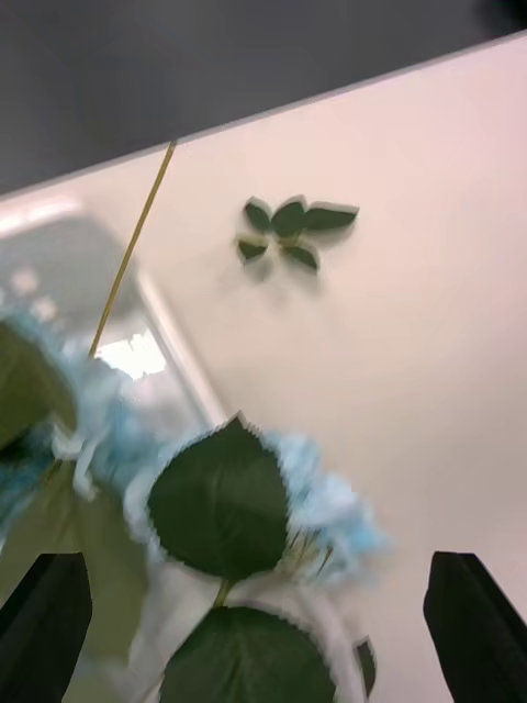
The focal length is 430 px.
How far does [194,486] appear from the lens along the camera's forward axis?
242mm

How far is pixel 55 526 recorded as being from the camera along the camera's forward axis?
0.297 metres

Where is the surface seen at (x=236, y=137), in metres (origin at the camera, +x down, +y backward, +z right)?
(-0.238, -0.475, -0.027)

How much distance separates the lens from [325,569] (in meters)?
0.273

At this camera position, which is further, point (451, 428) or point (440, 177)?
point (440, 177)

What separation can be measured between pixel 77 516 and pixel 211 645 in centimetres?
13.3

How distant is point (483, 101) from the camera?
56.4 cm

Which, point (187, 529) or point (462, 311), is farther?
point (462, 311)

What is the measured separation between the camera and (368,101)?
52.8 cm

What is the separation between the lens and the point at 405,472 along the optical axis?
15.09 inches

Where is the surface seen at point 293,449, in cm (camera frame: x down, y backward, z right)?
(6.1, -26.9, 2.0)

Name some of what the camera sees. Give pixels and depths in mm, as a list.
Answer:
- blue flowers (318, 505): 252 mm
- thin stem (132, 247): 406 mm

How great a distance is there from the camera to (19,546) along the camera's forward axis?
29.5 centimetres

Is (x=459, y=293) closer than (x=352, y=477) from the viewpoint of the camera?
No

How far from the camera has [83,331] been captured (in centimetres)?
37.5

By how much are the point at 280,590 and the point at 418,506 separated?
5.61 inches

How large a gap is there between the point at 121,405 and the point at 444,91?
0.568 meters

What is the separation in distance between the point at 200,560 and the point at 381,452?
0.676ft
